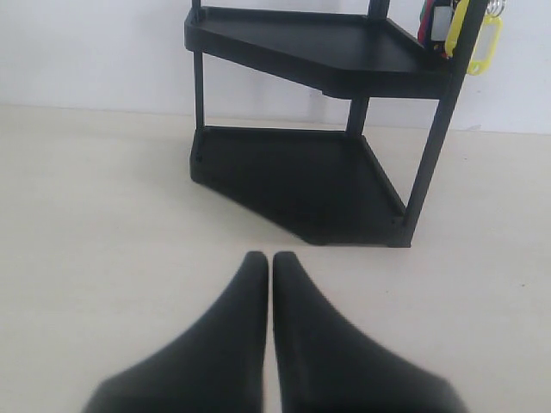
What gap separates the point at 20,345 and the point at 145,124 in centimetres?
39.0

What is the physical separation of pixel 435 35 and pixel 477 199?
23.1 centimetres

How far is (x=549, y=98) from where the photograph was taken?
26.09 inches

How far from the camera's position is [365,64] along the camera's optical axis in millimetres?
354

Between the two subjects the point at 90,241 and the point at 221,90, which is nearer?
the point at 90,241

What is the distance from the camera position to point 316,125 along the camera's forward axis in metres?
0.677

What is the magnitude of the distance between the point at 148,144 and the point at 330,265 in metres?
0.322

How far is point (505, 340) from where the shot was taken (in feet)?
1.118

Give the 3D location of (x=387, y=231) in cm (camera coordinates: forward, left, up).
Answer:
(43.0, -11.5, -4.4)

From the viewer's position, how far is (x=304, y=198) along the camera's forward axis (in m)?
0.473

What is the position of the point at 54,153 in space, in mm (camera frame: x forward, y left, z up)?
(555, 284, 44)

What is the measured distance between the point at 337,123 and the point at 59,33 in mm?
432

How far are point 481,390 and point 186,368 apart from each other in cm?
30.8

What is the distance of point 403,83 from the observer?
13.44 inches

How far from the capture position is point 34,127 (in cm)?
61.1

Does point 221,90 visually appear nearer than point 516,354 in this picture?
No

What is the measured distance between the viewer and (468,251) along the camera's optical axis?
0.433 metres

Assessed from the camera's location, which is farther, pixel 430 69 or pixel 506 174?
pixel 506 174

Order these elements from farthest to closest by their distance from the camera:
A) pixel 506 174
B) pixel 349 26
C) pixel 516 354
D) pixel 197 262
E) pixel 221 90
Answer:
pixel 221 90, pixel 506 174, pixel 349 26, pixel 197 262, pixel 516 354

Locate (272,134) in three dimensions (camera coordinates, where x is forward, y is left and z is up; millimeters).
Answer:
(607, 2, 76)

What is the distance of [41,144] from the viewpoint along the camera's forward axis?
572mm

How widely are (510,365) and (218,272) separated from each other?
24.4 cm

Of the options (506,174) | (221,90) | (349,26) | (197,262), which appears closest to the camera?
(197,262)
